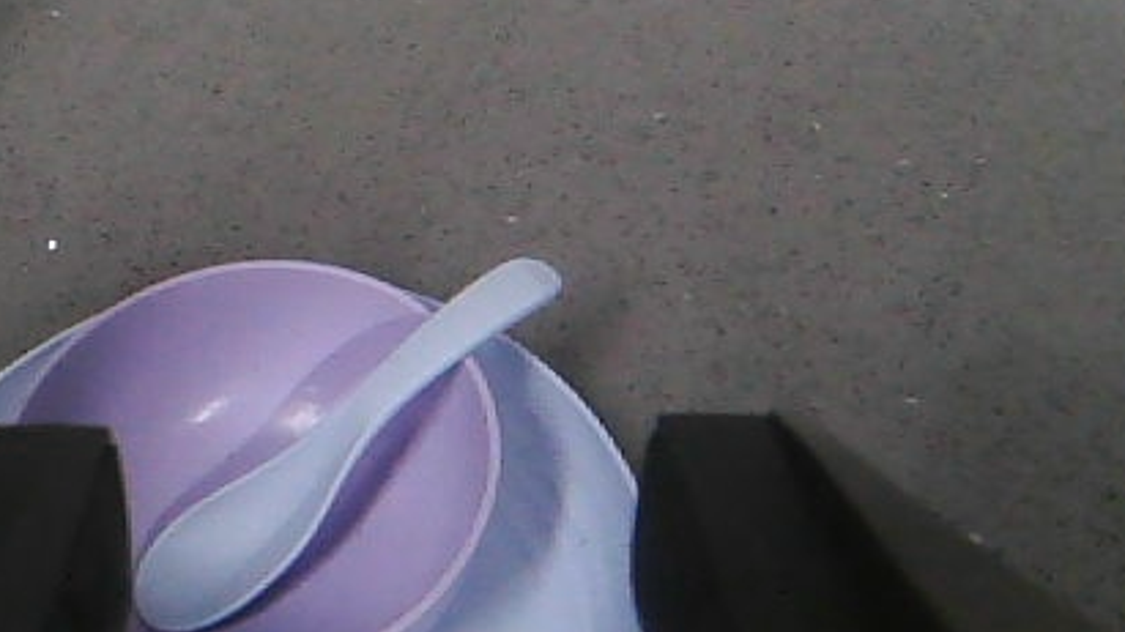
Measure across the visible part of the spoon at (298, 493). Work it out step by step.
Real span ≈ 15.1 cm
Endpoints: (142, 619), (562, 281)
Span in the image = √((562 - 142)² + (619 - 281)²) = 539 px
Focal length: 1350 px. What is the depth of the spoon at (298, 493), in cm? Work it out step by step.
Distance from the camera = focal length · real span / span in the image = 1350 · 15.1 / 539 = 37.8 cm
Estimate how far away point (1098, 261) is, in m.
0.474
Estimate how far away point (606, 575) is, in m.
0.377
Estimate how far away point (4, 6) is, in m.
0.621
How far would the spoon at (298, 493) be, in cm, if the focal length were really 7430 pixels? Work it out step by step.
Distance from the camera = focal length · real span / span in the image = 7430 · 15.1 / 539 = 208.2 cm
